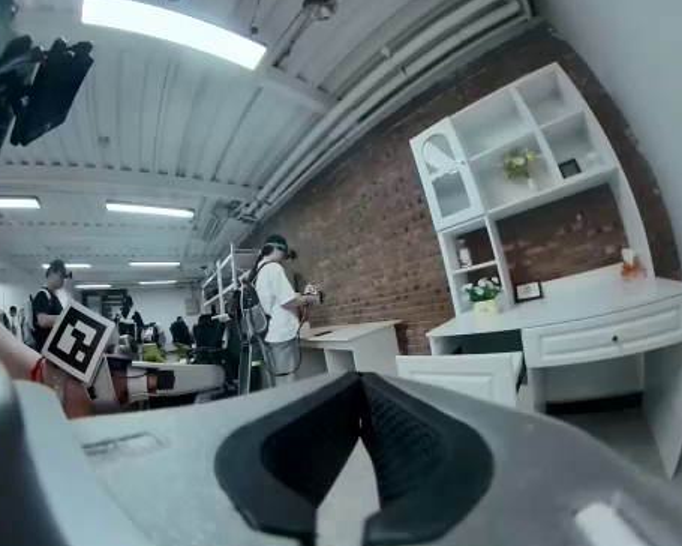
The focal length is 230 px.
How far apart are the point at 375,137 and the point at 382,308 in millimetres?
1600

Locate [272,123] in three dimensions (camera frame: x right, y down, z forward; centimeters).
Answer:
(-76.1, -156.7, 208.4)

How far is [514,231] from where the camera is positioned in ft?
3.734

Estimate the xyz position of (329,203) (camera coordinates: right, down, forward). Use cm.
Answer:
(-14.0, -77.1, 243.6)

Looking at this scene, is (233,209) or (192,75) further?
(233,209)

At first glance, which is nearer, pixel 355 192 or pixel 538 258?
pixel 538 258

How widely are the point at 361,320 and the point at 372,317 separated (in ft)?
0.467

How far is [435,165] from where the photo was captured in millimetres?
1201

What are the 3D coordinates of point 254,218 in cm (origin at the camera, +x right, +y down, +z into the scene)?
(-138.6, -85.0, 342.9)

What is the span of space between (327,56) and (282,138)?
1.087m

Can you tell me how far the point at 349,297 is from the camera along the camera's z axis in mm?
2236

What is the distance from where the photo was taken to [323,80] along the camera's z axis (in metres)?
1.670

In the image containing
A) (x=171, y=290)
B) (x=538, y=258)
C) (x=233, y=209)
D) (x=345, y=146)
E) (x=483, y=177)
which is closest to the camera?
(x=538, y=258)

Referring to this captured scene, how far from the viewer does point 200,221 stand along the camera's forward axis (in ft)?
12.609

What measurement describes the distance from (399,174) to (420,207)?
14.45 inches

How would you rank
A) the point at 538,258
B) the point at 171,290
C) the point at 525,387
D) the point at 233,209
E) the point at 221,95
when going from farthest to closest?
the point at 171,290
the point at 233,209
the point at 221,95
the point at 538,258
the point at 525,387

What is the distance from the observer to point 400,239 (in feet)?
5.843

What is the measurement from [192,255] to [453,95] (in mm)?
5582

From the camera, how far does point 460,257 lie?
4.139ft

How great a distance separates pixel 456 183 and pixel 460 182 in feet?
0.089

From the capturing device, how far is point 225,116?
6.120 feet

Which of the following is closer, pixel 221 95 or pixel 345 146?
pixel 221 95

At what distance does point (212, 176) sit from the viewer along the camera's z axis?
108.54 inches
